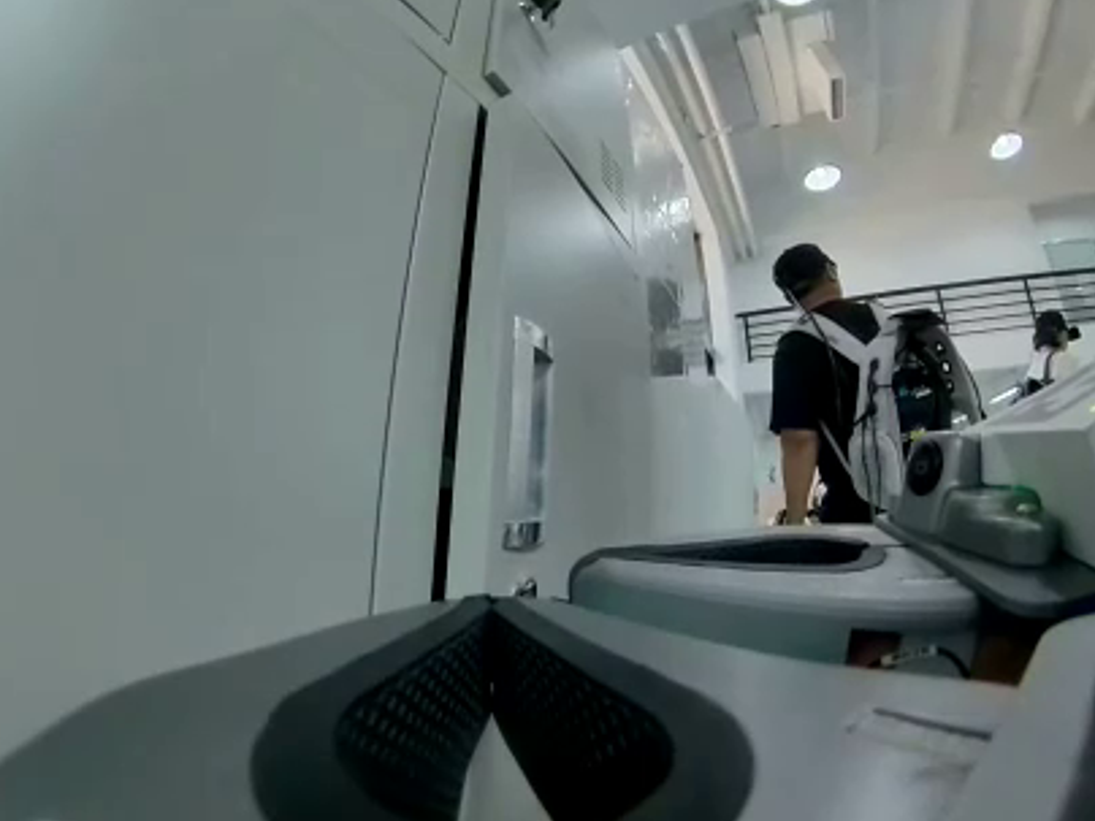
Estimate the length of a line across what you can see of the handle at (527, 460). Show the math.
Actual size ≈ 13.1 cm
Edges: (522, 552), (535, 327)
Apparent size = sqrt((535 - 522)^2 + (552 - 327)^2) = 225 px
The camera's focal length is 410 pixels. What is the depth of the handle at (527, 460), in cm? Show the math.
Depth = focal length * actual size / apparent size = 410 * 13.1 / 225 = 23.9 cm
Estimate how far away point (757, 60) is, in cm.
298.5
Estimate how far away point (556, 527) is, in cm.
24.7
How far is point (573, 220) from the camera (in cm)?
31.1
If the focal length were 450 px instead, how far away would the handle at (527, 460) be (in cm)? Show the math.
Depth = focal length * actual size / apparent size = 450 * 13.1 / 225 = 26.2 cm
